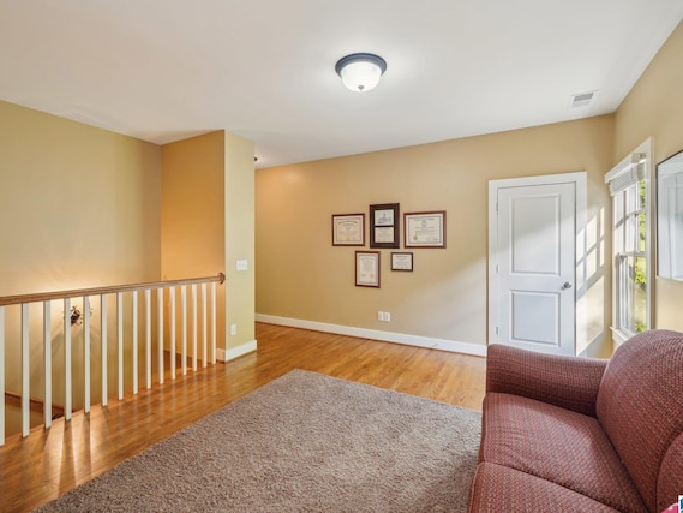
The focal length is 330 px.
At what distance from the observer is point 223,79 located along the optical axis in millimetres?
2498

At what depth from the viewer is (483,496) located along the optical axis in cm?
100

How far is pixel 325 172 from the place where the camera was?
4737 mm

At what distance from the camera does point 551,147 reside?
3393 millimetres

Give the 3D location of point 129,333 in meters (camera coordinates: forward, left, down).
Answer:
(3.87, 2.54, 0.92)

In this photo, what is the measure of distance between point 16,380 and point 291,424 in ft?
9.15

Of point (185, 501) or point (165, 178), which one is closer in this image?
point (185, 501)

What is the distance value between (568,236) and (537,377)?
7.35ft

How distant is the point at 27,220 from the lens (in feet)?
9.92

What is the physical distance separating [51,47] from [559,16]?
10.2ft

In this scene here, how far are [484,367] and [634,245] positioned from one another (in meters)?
1.69

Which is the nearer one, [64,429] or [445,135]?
[64,429]

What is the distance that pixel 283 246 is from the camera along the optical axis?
5135 mm

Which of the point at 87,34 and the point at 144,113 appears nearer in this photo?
the point at 87,34

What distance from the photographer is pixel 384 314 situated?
4.34 m

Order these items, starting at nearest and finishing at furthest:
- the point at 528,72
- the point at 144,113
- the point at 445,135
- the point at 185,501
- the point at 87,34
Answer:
the point at 185,501 → the point at 87,34 → the point at 528,72 → the point at 144,113 → the point at 445,135

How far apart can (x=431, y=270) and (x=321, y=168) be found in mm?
2164

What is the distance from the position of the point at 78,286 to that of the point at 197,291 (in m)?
1.25

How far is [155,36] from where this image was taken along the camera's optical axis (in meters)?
1.98

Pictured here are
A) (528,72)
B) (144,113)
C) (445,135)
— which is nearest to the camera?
(528,72)

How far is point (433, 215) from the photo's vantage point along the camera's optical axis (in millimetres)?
3984

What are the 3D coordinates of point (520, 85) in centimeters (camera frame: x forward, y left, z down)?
(260, -142, -136)

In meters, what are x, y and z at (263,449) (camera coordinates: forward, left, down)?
(1.98, 0.48, 1.18)
